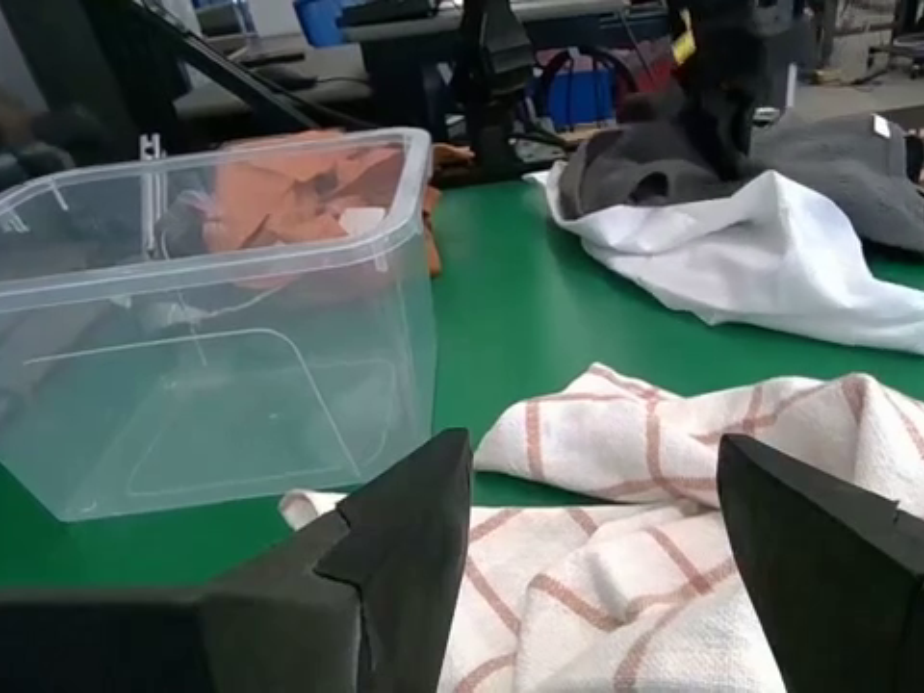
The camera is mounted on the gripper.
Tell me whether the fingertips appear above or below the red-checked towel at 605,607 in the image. Above
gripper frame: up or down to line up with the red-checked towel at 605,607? Down
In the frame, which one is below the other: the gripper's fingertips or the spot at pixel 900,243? The gripper's fingertips
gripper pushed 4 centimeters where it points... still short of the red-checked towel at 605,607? Yes
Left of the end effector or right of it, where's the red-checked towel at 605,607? Right
